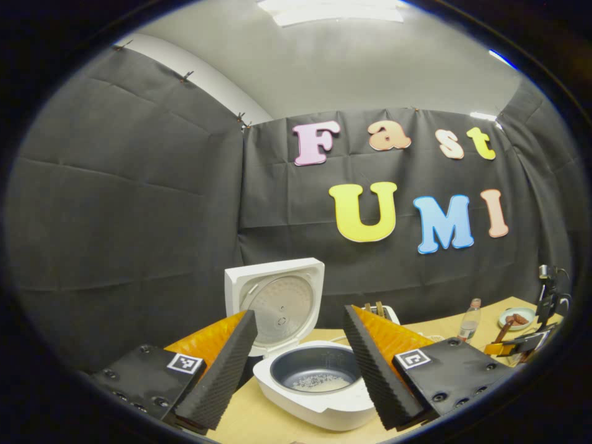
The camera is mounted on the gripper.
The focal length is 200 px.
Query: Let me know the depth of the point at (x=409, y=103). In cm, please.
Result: It's roughly 203.1 centimeters from the lens.
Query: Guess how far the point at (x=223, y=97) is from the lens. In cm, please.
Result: Somewhere near 190.1 centimeters.
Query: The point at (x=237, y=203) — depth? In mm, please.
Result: Close to 1199 millimeters.
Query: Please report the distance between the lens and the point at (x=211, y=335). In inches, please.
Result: Close to 3.8 inches.
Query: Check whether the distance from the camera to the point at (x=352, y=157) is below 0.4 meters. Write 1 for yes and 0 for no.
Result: 0
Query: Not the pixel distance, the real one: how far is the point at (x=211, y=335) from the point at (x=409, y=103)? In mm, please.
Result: About 3308 millimeters apart.
